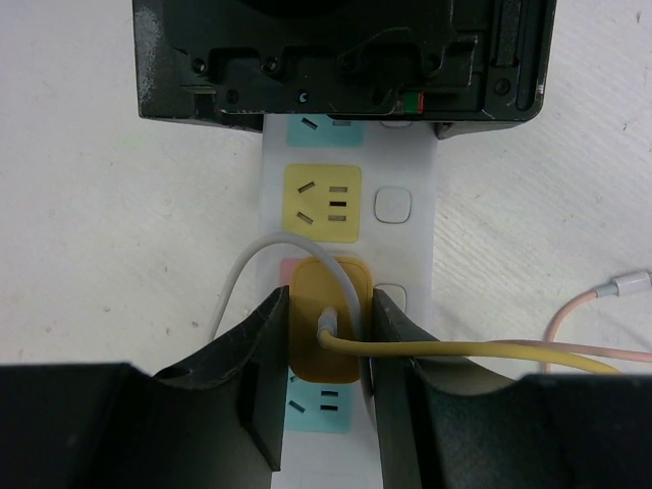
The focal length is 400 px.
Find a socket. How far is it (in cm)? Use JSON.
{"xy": [320, 193], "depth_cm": 17.5}
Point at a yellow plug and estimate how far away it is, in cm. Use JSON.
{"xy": [316, 290], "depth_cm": 15.3}
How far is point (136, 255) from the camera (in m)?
0.21
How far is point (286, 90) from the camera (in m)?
0.11
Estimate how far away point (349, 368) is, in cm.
15.0
